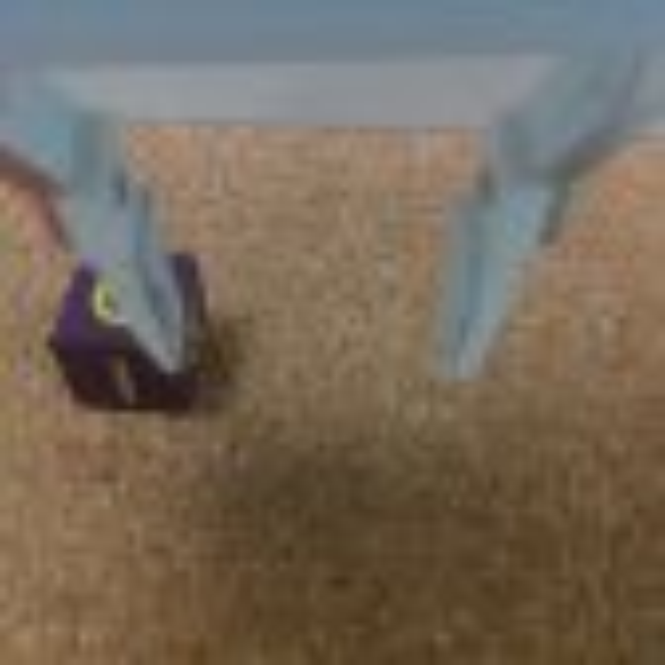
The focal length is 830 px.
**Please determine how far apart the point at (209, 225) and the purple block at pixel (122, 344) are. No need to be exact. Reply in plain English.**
Straight line: 87 millimetres.

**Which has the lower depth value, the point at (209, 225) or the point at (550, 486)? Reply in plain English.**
That would be the point at (550, 486).

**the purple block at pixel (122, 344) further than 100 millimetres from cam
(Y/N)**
Y

